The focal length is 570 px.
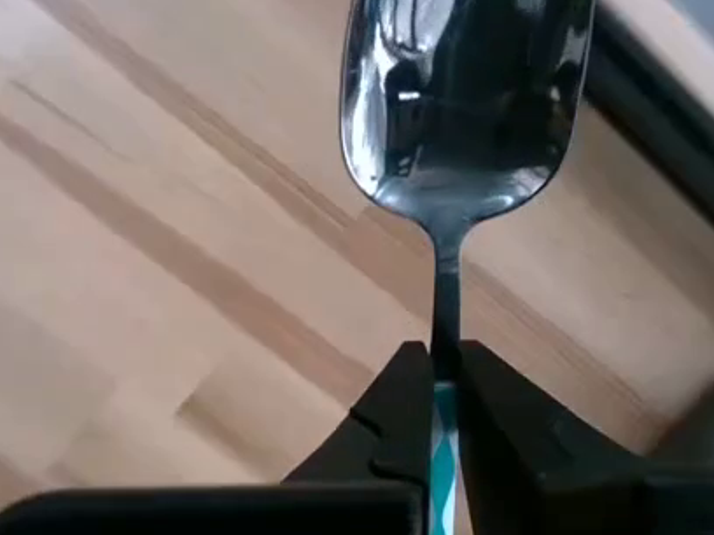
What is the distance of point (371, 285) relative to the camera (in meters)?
0.209

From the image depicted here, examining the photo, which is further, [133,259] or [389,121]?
[133,259]

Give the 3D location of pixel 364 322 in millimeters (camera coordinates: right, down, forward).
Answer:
(3, 20, 211)

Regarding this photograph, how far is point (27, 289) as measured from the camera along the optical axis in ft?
0.679

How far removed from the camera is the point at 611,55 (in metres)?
0.184

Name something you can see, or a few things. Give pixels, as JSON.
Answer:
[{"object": "teal handle", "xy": [441, 476]}]

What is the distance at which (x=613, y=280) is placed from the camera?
0.688 ft

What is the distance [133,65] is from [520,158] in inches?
5.79

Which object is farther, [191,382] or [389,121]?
[191,382]

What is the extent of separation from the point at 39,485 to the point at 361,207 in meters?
0.162

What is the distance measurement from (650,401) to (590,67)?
131mm

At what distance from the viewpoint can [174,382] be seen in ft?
0.703

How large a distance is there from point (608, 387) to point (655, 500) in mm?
201

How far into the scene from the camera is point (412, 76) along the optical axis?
9.8 centimetres

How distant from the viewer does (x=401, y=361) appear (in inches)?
3.72

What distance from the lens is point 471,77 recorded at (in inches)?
3.85

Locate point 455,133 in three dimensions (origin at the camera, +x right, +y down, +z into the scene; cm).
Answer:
(1.8, -2.4, 10.0)

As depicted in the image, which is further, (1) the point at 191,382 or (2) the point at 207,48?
(1) the point at 191,382
